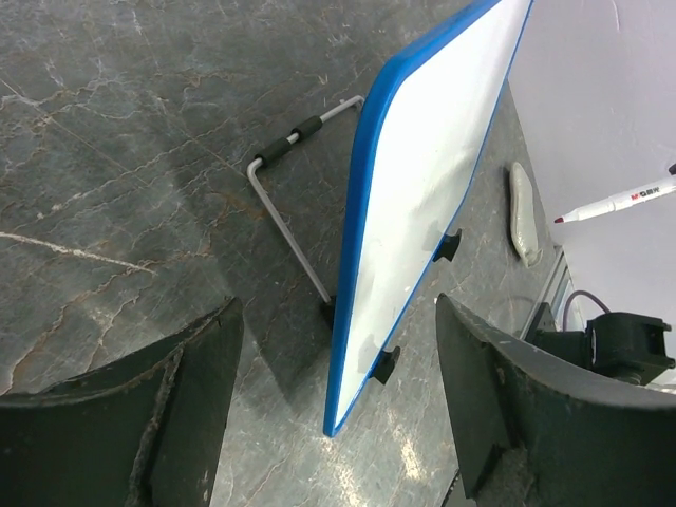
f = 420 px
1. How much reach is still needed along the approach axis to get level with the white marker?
about 10.5 cm
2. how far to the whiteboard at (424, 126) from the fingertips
about 7.3 cm
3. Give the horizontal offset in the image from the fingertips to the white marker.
18.8 cm right
